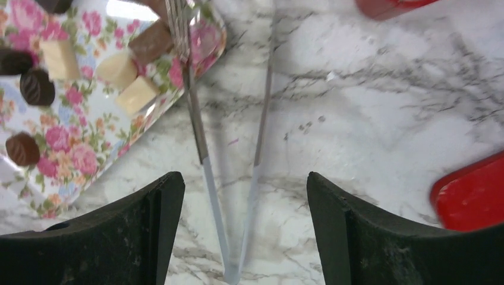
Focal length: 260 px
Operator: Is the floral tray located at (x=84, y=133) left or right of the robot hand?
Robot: left
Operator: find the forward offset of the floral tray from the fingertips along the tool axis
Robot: around 9.5cm
